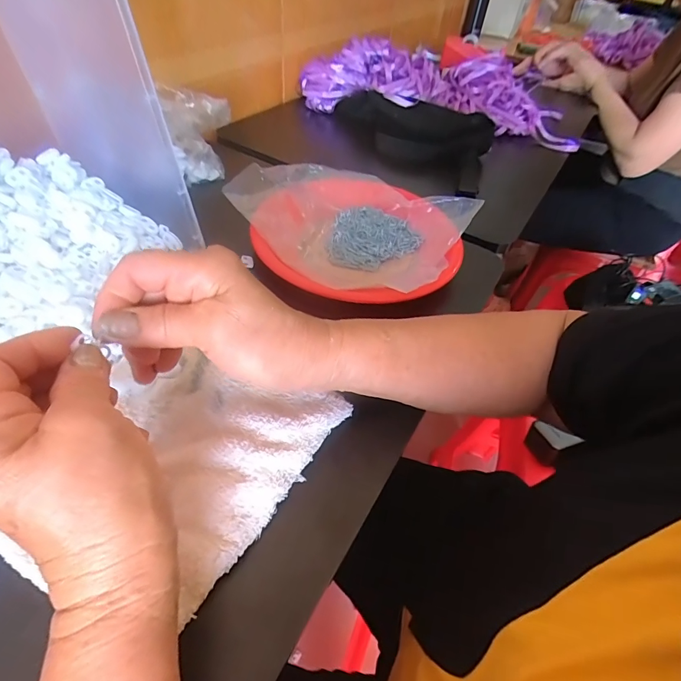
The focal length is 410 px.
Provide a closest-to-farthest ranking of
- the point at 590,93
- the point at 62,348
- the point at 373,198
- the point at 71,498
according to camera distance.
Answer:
the point at 71,498
the point at 62,348
the point at 373,198
the point at 590,93

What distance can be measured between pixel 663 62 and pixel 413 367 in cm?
127.7

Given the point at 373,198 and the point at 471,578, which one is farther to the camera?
the point at 373,198

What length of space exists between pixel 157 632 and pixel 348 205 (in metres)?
0.472

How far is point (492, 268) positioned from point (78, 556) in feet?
1.684

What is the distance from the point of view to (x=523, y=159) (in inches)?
29.50

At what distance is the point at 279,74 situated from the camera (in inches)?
28.65

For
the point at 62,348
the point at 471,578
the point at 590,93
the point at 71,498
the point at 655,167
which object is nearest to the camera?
the point at 71,498

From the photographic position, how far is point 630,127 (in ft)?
3.105

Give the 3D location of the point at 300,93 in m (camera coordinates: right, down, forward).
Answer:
(-0.075, -0.459, 0.758)

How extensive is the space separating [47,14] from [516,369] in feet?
1.582

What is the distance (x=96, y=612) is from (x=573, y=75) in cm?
135.2

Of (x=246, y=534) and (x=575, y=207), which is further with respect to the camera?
(x=575, y=207)

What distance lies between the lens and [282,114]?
0.740 meters

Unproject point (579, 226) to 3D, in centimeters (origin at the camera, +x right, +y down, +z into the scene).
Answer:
(63.5, -30.1, 108.1)

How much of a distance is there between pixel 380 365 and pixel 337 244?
0.238m

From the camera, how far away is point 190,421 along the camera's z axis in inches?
11.27

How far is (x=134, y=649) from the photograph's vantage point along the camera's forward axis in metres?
0.149

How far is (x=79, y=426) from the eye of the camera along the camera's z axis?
15.9 centimetres

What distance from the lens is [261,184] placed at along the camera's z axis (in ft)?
1.439

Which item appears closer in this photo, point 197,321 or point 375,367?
point 197,321

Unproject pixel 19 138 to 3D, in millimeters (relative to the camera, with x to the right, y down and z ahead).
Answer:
(-310, -195, 394)

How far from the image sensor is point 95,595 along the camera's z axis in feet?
0.498
